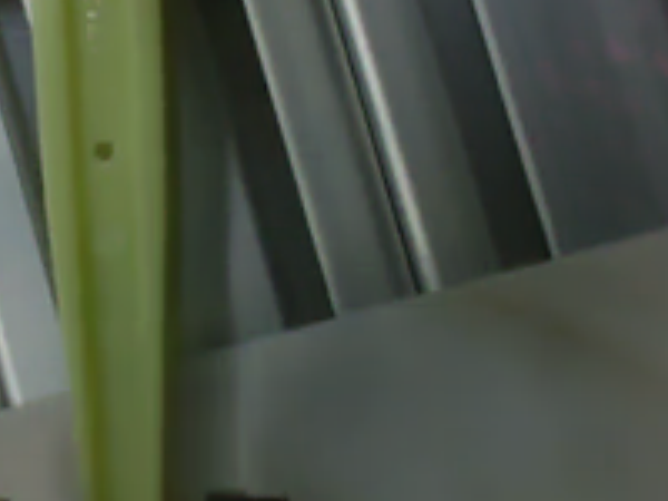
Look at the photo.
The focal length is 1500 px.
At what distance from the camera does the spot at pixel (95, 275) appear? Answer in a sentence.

I'd say 27.2 cm.

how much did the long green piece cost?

can't tell from the photo

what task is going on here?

Not clear from this frame, since nothing is visibly being gripped or worked on.

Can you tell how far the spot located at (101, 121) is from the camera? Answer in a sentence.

That's 26.8 cm.

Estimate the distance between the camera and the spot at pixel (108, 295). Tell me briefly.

Looks like 27.2 cm.

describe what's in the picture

A blurry close-up of a long yellow-green strip with a small dark hole on the left, in front of slanted grey metallic bars and a plain grey surface below.

